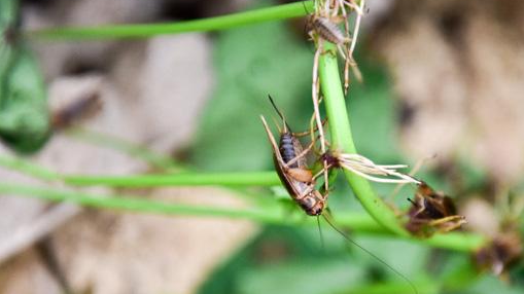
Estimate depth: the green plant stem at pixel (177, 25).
Approximately 16.0 cm
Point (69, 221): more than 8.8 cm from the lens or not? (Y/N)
Y
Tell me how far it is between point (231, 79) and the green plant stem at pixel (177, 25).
Approximately 6.3 cm
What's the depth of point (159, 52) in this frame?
Approximately 21.6 cm
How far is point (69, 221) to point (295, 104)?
Approximately 4.9 cm
